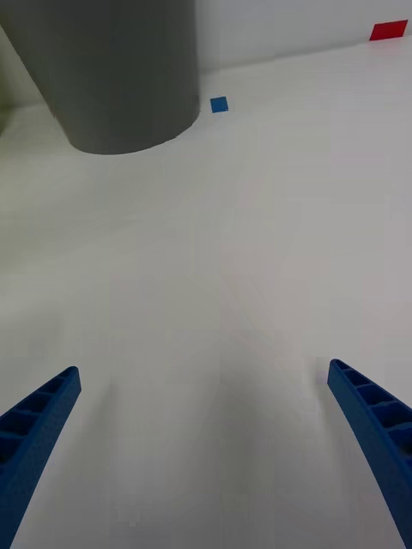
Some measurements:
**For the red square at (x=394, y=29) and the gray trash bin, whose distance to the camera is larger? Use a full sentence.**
Comparing the red square at (x=394, y=29) with the gray trash bin, the object at greater depth is the red square.

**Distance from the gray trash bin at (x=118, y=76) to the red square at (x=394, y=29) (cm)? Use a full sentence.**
distance from the red square at (x=394, y=29) to the gray trash bin at (x=118, y=76) is roughly 39.6 centimetres

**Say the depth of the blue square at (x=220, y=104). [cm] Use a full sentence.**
Looking through the camera, the blue square at (x=220, y=104) is about 38.8 centimetres away.

